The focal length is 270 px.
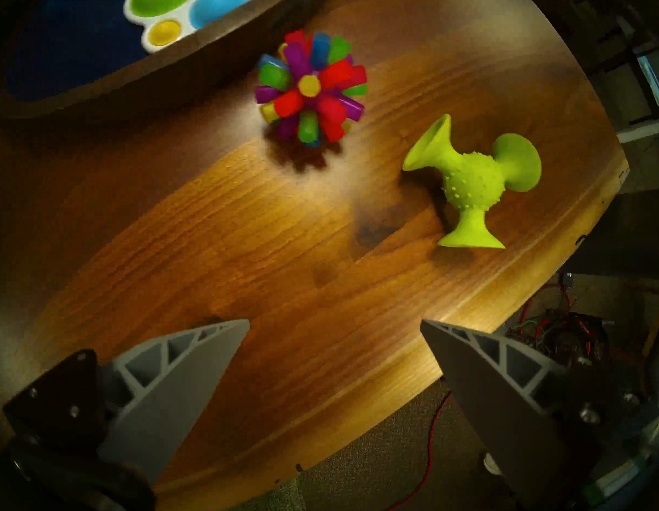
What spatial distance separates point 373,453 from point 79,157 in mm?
1273

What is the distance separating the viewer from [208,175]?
194 millimetres

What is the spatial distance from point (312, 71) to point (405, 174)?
110 millimetres

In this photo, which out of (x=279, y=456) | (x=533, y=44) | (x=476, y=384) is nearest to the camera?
(x=476, y=384)

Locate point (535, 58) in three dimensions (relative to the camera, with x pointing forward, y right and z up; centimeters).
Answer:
(23.9, 23.7, 22.7)

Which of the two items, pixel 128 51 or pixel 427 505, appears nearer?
pixel 128 51

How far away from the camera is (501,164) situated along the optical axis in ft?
0.636

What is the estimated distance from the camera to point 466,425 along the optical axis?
42.13 inches

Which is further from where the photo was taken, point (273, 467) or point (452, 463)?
point (452, 463)

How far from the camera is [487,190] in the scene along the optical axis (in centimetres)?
18.1

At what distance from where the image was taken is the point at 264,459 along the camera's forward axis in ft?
0.673

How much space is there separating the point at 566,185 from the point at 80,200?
46.2 cm

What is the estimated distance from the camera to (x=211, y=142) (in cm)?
19.3

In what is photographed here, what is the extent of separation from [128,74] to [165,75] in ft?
0.079

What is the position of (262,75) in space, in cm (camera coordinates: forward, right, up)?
(14.5, -4.0, 10.6)

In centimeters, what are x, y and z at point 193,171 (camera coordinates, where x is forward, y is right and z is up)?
(19.2, -10.3, 6.3)

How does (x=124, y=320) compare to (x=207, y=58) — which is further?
(x=124, y=320)

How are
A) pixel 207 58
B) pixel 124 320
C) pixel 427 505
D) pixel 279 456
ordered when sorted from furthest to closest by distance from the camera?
pixel 427 505, pixel 279 456, pixel 124 320, pixel 207 58

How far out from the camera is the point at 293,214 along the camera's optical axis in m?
0.204

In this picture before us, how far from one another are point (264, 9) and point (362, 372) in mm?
278

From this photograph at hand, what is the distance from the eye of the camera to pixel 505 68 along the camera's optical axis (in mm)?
232

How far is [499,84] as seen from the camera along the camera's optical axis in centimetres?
23.1

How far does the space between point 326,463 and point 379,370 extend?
3.461ft
